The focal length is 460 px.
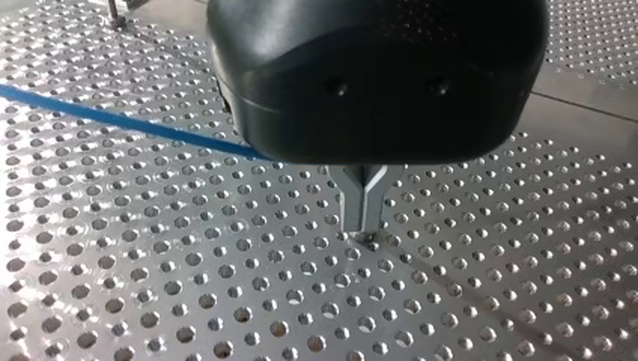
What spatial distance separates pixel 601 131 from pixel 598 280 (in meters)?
0.163

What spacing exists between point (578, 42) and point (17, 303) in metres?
0.545

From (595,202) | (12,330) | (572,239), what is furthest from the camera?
(595,202)

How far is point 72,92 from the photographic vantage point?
342mm

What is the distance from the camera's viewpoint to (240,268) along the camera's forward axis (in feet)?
0.820

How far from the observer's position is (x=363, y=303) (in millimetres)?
243

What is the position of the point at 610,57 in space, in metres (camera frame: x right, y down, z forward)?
(0.296, -0.142, 0.474)

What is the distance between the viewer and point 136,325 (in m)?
0.222

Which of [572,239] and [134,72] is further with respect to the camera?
[134,72]

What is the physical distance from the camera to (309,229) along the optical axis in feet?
0.900

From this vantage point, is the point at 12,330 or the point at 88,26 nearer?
the point at 12,330

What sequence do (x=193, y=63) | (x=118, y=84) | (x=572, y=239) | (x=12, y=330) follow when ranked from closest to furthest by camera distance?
(x=12, y=330), (x=572, y=239), (x=118, y=84), (x=193, y=63)

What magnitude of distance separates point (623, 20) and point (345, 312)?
53.7cm

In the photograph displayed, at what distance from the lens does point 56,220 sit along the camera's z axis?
26.0 centimetres

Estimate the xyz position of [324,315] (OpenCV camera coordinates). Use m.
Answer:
(0.000, 0.063, 0.238)

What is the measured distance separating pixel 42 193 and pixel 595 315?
32.4cm

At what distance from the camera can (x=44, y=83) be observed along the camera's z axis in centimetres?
34.4

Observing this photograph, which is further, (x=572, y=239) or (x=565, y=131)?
(x=565, y=131)

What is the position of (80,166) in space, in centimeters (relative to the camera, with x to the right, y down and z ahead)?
(-15.4, -1.8, 29.0)

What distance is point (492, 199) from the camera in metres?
0.309

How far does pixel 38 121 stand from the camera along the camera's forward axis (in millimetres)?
315

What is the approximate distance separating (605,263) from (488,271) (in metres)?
0.076

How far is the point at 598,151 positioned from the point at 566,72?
0.120 m
